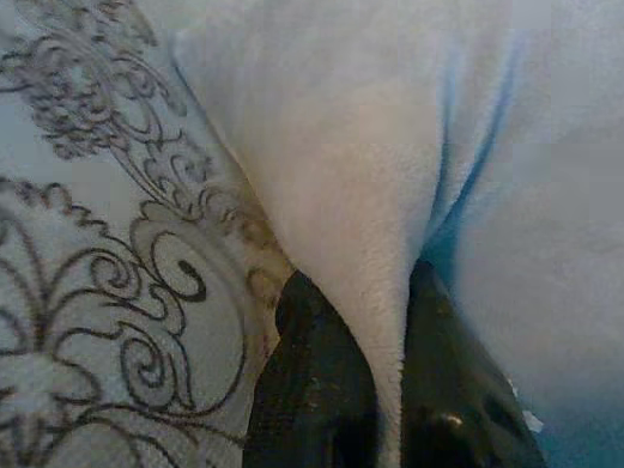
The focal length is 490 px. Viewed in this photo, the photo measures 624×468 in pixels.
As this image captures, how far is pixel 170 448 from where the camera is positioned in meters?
0.077

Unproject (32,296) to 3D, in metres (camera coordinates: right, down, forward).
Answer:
(-0.043, 0.010, 0.077)

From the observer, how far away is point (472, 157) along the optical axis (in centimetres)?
9.6

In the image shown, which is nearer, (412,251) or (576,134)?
(412,251)

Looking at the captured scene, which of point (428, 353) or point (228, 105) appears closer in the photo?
point (428, 353)

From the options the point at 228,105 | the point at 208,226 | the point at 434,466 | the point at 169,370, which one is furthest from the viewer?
the point at 228,105

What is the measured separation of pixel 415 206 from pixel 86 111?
0.087 m

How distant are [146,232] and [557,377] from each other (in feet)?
0.269

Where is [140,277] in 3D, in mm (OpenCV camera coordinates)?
(-32, 8, 92)

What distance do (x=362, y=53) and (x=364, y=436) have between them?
3.31 inches

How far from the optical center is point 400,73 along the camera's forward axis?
0.103 metres

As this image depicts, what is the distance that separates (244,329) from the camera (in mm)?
100

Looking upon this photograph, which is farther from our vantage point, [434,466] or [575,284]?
[575,284]

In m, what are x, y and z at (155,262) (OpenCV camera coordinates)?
(-0.031, 0.006, 0.097)

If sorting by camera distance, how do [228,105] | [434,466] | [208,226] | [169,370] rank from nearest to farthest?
1. [434,466]
2. [169,370]
3. [208,226]
4. [228,105]

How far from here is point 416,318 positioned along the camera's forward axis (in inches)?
2.72

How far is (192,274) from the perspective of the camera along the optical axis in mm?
102

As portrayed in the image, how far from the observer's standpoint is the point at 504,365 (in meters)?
0.082

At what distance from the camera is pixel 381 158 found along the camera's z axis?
84 millimetres

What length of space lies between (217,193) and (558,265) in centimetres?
8.6

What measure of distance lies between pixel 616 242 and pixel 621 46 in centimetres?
4.8

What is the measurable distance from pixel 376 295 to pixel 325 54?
73 millimetres

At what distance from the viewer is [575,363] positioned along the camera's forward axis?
0.079 m
